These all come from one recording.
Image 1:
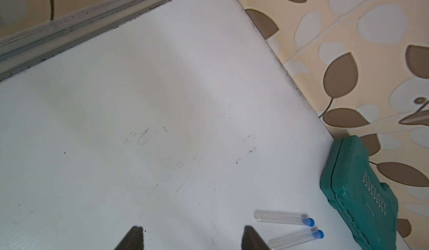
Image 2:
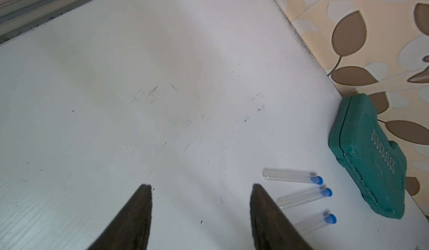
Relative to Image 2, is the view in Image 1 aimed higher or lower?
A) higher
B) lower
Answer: A
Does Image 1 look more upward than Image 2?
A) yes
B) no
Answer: A
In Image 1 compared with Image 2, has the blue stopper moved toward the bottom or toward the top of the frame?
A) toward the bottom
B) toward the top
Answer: A
